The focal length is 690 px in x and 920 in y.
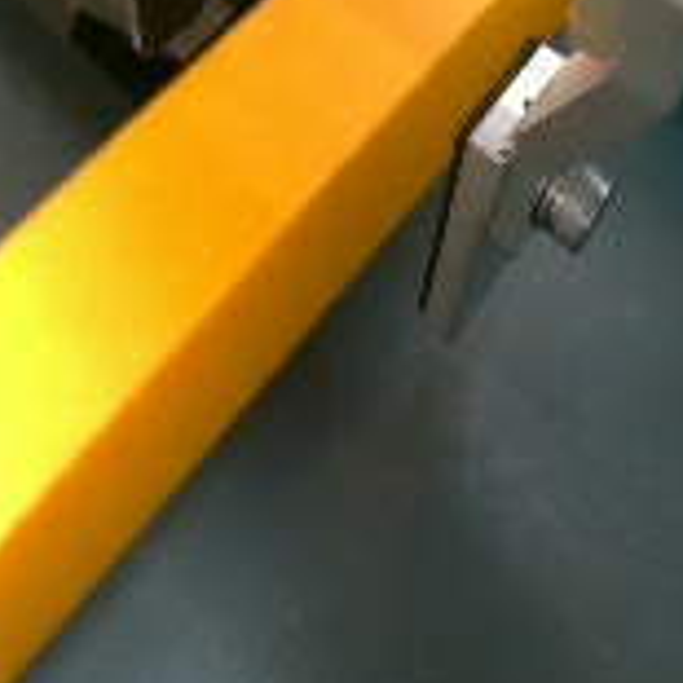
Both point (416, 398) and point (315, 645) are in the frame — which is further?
point (416, 398)

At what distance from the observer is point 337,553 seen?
0.14 metres

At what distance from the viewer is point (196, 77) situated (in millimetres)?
141

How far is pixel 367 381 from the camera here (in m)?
0.16

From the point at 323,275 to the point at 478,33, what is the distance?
5.3 cm

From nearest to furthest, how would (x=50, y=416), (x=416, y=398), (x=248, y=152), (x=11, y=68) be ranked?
(x=50, y=416) < (x=248, y=152) < (x=416, y=398) < (x=11, y=68)

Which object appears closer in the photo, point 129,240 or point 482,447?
point 129,240

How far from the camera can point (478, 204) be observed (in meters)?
0.11

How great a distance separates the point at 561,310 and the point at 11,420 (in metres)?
0.12

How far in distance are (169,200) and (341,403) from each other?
5.2cm

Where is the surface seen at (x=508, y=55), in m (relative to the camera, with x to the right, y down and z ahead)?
(0.042, -0.054, 0.176)

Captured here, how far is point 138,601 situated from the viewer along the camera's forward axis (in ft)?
0.45

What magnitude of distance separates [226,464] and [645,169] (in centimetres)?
12.0

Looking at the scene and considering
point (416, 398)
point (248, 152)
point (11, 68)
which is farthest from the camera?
point (11, 68)

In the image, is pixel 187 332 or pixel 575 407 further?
pixel 575 407

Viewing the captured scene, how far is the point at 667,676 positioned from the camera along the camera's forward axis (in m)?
0.14

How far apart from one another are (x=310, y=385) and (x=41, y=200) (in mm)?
82

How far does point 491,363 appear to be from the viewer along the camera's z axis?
0.16m

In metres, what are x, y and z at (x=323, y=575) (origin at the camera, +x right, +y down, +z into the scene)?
(-0.004, 0.035, 0.141)

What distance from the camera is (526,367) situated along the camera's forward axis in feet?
0.53

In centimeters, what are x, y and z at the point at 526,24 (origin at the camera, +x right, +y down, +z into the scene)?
(4.6, -6.0, 17.5)

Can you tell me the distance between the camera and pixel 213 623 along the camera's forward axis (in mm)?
136

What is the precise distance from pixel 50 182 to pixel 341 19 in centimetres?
8.5
